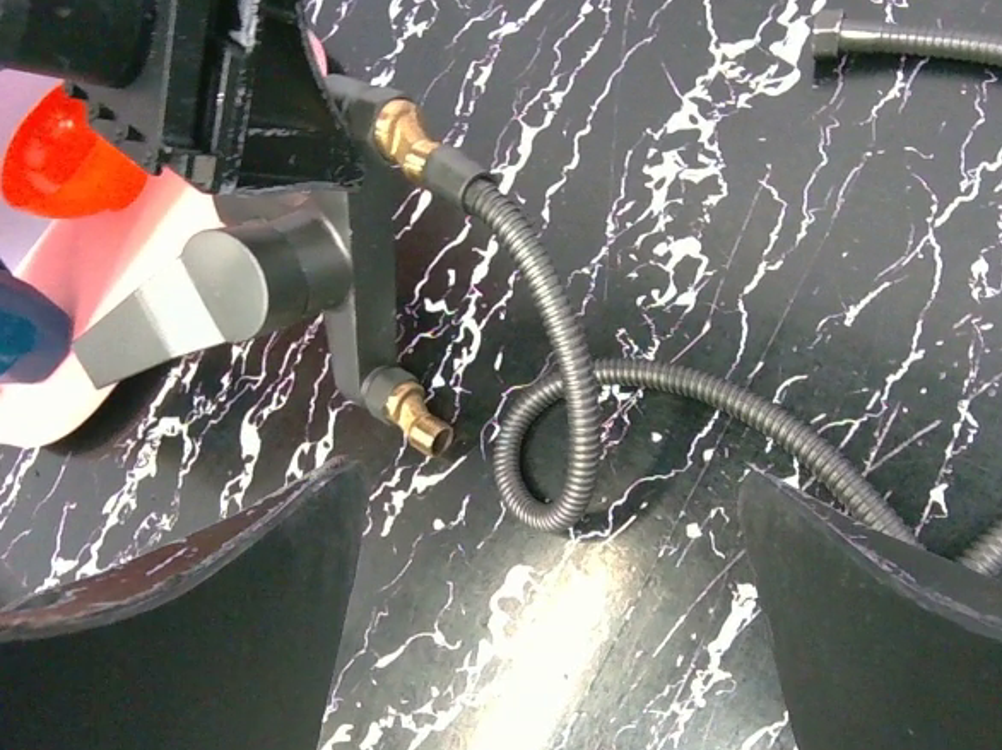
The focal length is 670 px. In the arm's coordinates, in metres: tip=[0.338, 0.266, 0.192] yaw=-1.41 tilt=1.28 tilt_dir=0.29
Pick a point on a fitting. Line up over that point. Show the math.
Fitting: at (400, 137)
Where the gripper would land: (703, 578)
Gap right in the picture: about -0.084 m
Gap up in the picture: about 0.168 m
Picture right, in the arm's axes = (cos(yaw), sin(yaw)) = (cos(-1.41), sin(-1.41)) = (0.160, -0.987)
Picture up, in the arm's axes = (-sin(yaw), cos(yaw)) = (0.987, 0.160)
Move = gap right * picture right + gap up * picture up = -0.084 * (0.160, -0.987) + 0.168 * (0.987, 0.160) = (0.152, 0.110) m
New position = tip + move = (0.338, 0.266) + (0.152, 0.110) = (0.490, 0.376) m
Distance to move = sqrt(0.152^2 + 0.110^2) = 0.188 m
Lined up already (within 0.02 m)? 0.188 >= 0.02, so no
